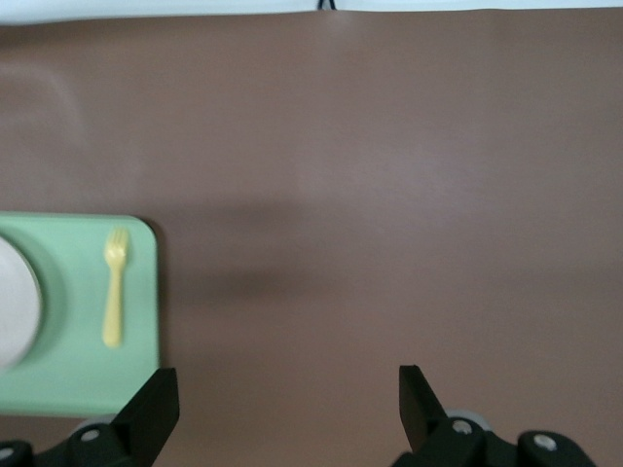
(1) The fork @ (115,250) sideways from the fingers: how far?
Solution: About 24 cm to the left.
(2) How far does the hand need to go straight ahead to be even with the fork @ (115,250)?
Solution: 32 cm ahead.
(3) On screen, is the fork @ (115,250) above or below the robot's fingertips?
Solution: The fork @ (115,250) appears above the robot's fingertips in the photo.
